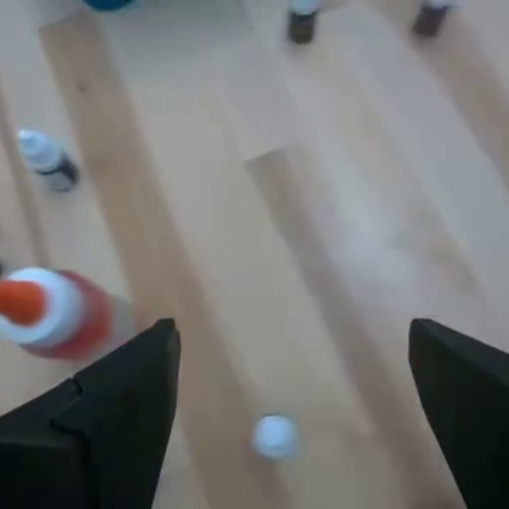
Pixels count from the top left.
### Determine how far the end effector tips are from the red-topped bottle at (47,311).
9.0 cm.

